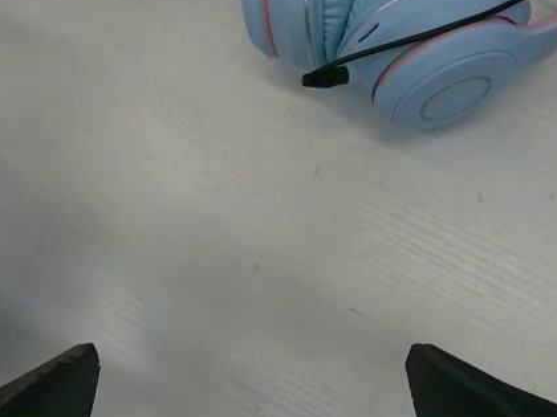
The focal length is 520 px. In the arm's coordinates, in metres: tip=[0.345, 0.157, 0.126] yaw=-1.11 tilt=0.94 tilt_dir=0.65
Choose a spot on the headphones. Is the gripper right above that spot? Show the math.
Headphones: pixel (430, 43)
Where the gripper would land: (317, 319)
Error right in the image ≈ 0.058 m
Error up in the image ≈ 0.114 m
Image right, in the arm's axes = (cos(yaw), sin(yaw)) = (cos(-1.11), sin(-1.11)) = (0.445, -0.896)
Image up, in the arm's axes = (-sin(yaw), cos(yaw)) = (0.896, 0.445)
Move = error right × image right + error up × image up = 0.058 × (0.445, -0.896) + 0.114 × (0.896, 0.445) = (0.128, -0.001) m
Goal = tip + move = (0.345, 0.157) + (0.128, -0.001) = (0.473, 0.156) m
Length of the move = √(0.128² + (-0.001)²) = 0.128 m
Lined up (within 0.02 m)? 0.128 ≥ 0.02, so no
